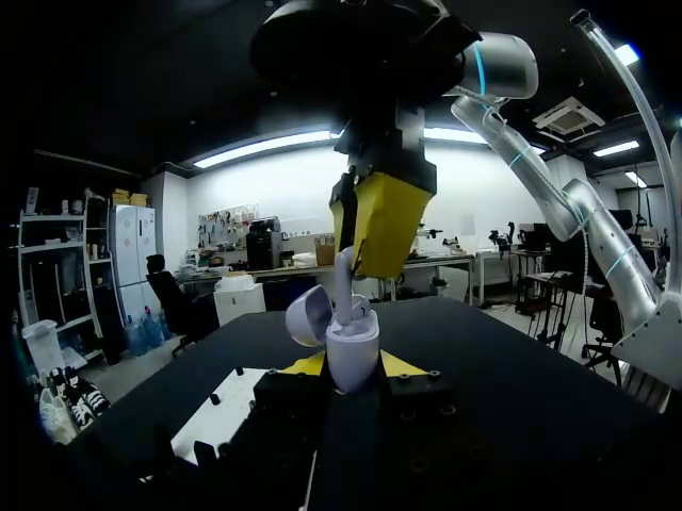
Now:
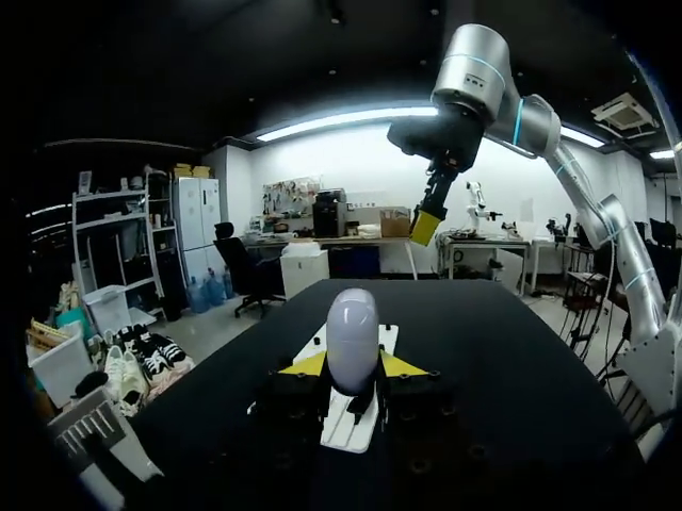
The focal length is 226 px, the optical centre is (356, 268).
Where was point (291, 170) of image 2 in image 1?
[227, 200]
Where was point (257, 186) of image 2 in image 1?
[193, 217]
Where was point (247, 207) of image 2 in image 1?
[183, 239]
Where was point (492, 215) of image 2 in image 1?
[432, 233]
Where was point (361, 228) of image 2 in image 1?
[296, 257]
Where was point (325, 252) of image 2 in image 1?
[260, 286]
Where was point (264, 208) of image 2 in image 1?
[199, 240]
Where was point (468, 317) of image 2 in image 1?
[426, 345]
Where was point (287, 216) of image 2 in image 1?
[221, 249]
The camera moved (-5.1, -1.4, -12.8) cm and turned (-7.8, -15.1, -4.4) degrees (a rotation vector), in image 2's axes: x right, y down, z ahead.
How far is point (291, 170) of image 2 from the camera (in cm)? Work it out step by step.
Match in image 1: (227, 200)
Lens distortion: too large to triangulate
Depth by eye: about 339.4 cm
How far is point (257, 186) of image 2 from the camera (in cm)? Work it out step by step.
Match in image 1: (193, 217)
Lens distortion: too large to triangulate
Depth by eye: about 360.5 cm
